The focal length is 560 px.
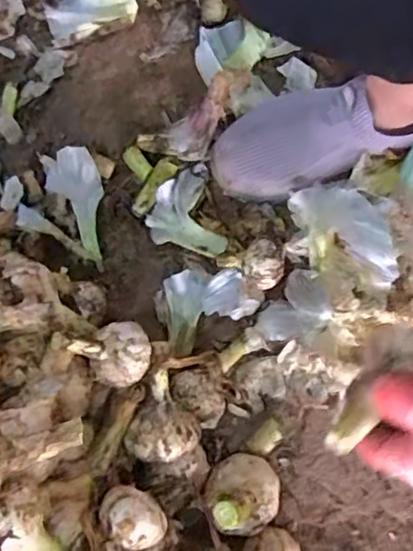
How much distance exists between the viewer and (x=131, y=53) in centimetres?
56.3

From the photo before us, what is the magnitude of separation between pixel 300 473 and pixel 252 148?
279 mm

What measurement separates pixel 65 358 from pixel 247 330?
15.6 cm

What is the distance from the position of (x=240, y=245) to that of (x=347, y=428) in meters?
0.217

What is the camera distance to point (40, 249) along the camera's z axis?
52.0 centimetres

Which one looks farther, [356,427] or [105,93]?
[105,93]

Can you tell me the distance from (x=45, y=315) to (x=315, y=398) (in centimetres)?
22.1

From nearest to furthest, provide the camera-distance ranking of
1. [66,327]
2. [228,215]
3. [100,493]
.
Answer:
[100,493] → [66,327] → [228,215]

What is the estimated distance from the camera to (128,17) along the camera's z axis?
54.6 centimetres

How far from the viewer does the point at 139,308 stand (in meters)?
0.511

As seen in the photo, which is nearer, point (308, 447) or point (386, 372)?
point (386, 372)

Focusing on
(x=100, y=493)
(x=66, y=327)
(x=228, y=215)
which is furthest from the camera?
(x=228, y=215)

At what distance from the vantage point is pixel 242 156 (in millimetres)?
472

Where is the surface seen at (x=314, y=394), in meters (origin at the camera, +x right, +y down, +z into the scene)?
(0.089, 0.098, 0.455)

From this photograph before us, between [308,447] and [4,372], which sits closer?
[4,372]

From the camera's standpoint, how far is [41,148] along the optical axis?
0.556 metres

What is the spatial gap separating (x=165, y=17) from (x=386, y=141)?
0.271 m

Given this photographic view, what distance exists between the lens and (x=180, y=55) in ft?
1.819

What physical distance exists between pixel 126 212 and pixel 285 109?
0.175 m

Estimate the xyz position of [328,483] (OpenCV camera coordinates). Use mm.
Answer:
(103, 175, 463)

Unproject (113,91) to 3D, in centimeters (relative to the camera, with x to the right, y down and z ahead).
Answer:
(-9.0, -18.2, 55.6)

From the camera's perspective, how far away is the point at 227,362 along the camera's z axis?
0.470m

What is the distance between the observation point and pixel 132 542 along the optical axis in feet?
1.182
